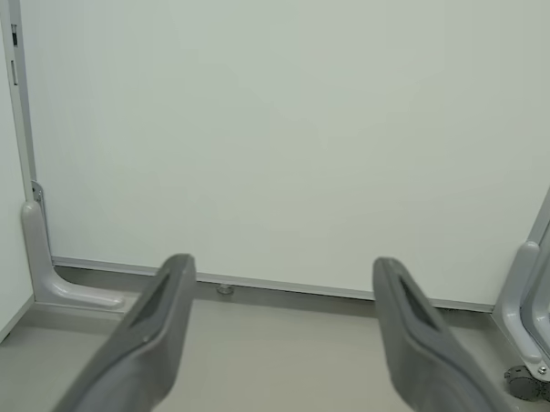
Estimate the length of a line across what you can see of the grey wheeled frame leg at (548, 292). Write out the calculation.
Real size ≈ 20.1 cm
Edges: (548, 252), (548, 354)
Size in pixels = 354 - 252 = 102 px
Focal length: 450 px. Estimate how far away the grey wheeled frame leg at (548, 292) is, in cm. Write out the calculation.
Depth = focal length · real size / size in pixels = 450 · 20.1 / 102 = 88.7 cm
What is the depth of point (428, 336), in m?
0.082
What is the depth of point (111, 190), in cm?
82.4
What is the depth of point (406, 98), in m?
0.752
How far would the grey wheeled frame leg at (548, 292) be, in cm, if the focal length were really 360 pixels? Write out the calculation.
Depth = focal length · real size / size in pixels = 360 · 20.1 / 102 = 70.9 cm
